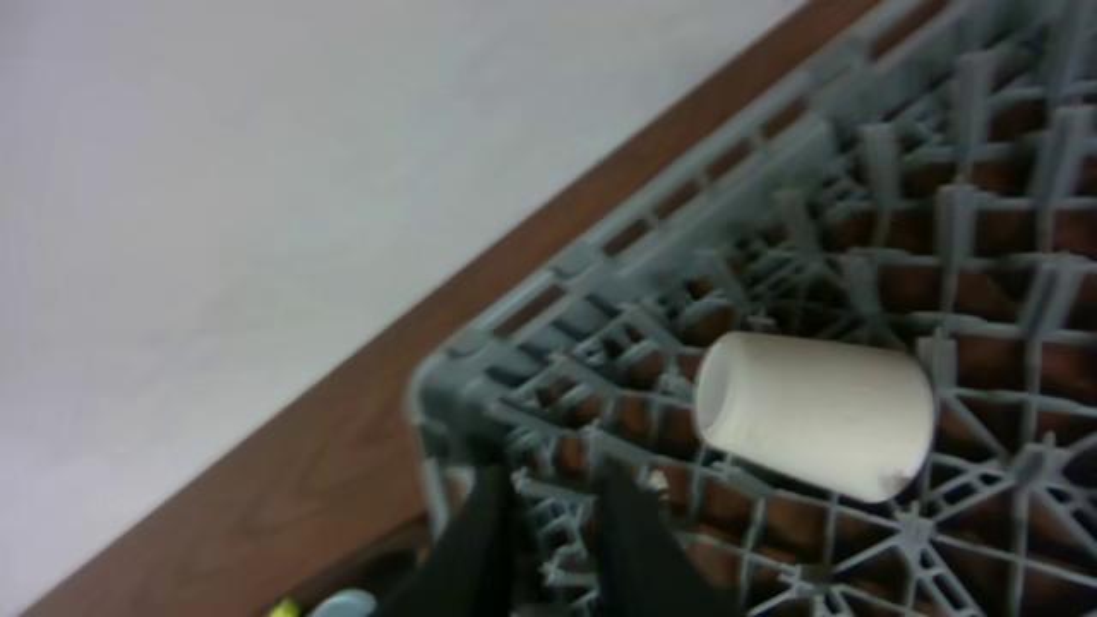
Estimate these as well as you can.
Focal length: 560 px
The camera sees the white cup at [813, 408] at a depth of 235 millimetres.
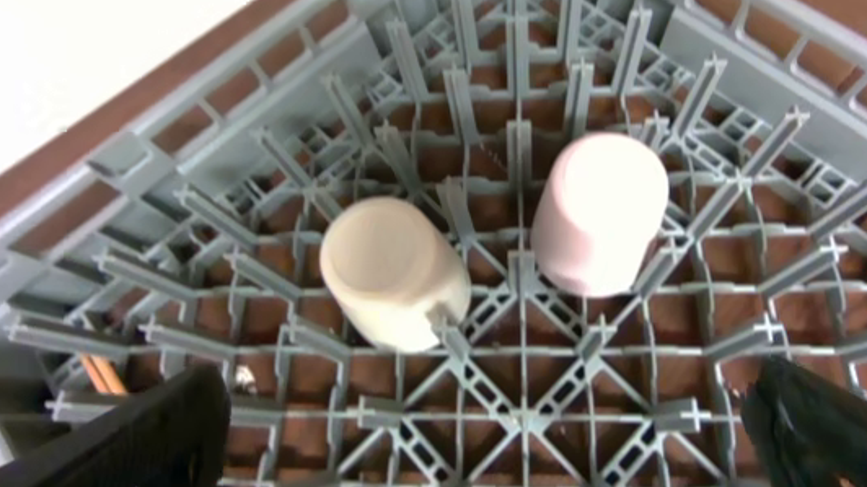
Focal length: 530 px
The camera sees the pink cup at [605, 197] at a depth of 253 millimetres.
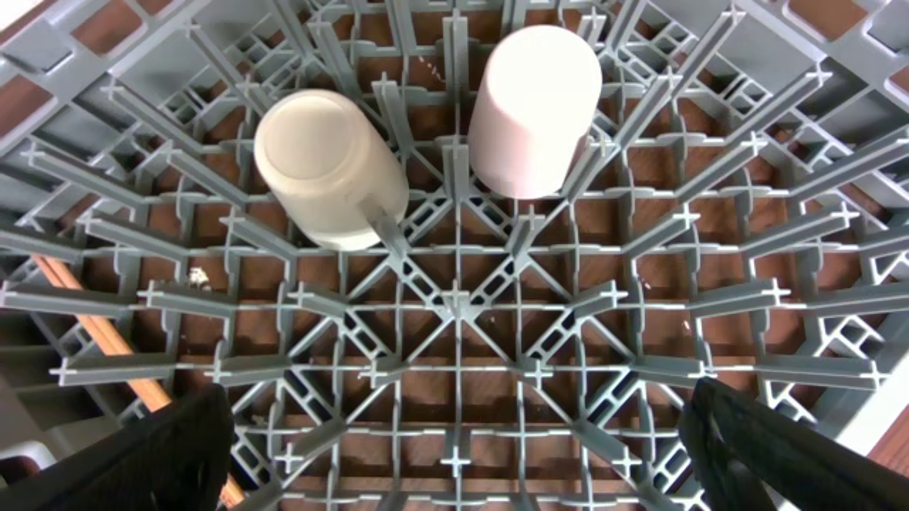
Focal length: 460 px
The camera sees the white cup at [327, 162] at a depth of 219 millimetres.
